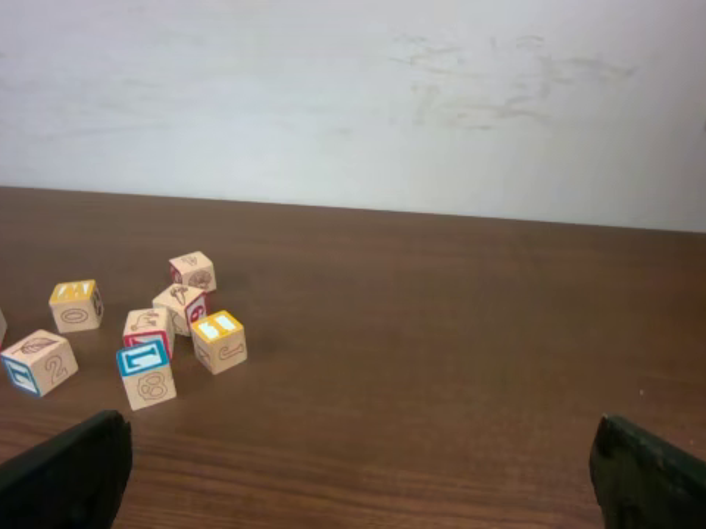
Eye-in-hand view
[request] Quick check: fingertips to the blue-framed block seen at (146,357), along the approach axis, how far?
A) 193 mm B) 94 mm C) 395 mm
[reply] A
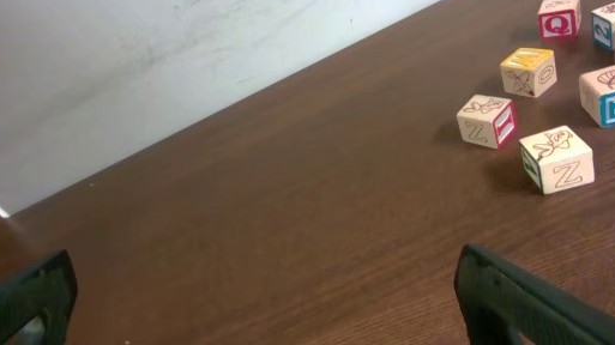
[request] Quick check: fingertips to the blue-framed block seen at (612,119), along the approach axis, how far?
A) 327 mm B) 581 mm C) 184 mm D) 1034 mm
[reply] C
